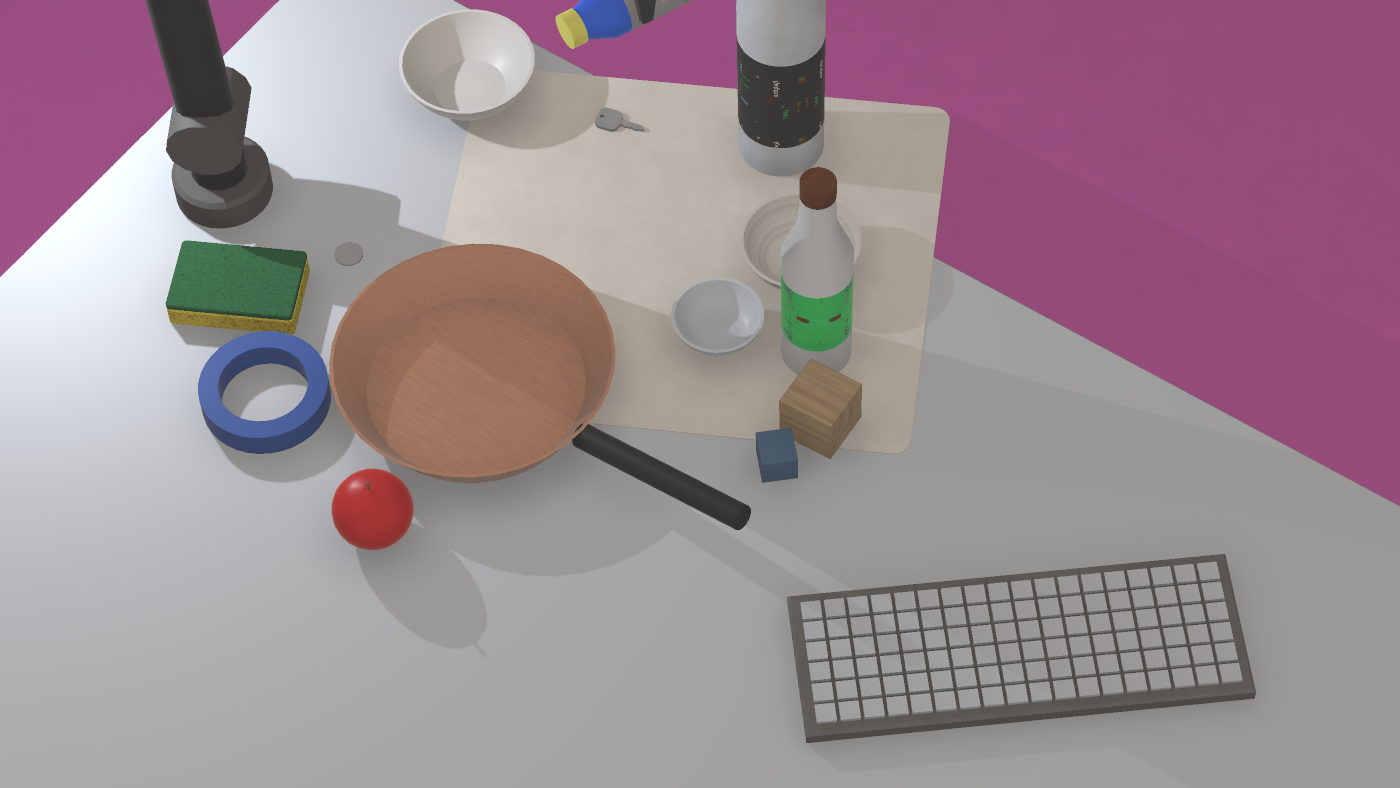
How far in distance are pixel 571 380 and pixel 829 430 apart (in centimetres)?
23.4

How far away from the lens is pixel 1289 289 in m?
3.858

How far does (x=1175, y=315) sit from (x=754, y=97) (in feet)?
3.357

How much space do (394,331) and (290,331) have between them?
89 millimetres

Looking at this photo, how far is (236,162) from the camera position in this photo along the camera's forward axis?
294.3 centimetres

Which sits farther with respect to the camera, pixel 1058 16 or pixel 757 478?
pixel 1058 16

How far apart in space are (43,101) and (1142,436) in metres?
1.691

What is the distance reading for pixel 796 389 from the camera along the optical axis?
2.841m

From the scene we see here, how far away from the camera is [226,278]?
9.672 ft

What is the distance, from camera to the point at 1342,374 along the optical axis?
3790mm

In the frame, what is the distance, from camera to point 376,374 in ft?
9.564

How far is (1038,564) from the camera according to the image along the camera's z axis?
2.799m

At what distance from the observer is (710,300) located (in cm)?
294.5

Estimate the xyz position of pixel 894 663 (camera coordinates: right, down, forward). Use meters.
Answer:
(0.155, 0.214, 2.729)

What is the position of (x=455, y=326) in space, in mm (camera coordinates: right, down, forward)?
(-210, -58, 2942)

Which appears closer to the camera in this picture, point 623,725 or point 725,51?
point 623,725

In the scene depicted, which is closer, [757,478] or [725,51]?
[757,478]
